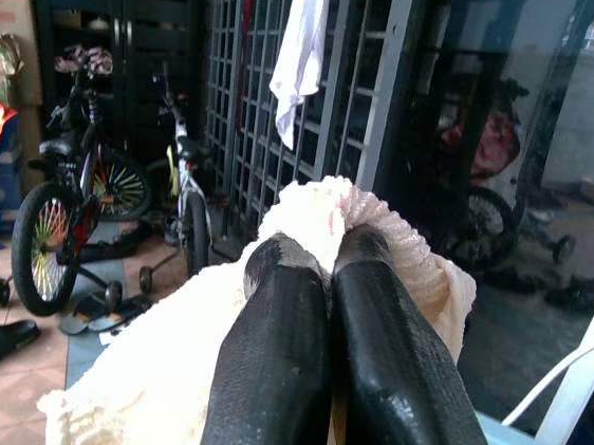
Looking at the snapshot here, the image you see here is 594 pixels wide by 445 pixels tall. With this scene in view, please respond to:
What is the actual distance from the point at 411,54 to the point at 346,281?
101.9 centimetres

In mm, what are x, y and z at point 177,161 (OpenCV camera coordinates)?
(-529, -269, 1872)

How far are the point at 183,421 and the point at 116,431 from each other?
1.4 cm

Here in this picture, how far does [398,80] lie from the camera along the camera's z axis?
984mm

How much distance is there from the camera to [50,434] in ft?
0.29

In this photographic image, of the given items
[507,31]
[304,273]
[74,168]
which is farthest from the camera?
[74,168]

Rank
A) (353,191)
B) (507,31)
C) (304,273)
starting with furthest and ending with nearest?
(507,31), (353,191), (304,273)

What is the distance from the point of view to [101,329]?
1.28 metres

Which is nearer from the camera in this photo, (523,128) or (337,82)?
(523,128)

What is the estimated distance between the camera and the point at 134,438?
0.293 ft

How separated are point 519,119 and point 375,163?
0.31 metres

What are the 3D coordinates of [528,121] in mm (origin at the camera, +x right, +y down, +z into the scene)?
(470, -206, 882)

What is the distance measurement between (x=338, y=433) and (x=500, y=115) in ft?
3.21

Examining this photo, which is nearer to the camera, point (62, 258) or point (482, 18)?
point (482, 18)

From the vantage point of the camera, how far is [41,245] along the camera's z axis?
1.28 m

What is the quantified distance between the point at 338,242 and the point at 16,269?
1285mm

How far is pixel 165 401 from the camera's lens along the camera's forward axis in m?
0.09

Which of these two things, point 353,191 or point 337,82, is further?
point 337,82

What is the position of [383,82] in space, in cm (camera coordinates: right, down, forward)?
(19.9, -32.3, 100.0)

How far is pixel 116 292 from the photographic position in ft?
4.47

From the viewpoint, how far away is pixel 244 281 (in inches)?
3.39

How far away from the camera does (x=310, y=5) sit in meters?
1.13

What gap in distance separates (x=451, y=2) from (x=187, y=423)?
107.3 cm
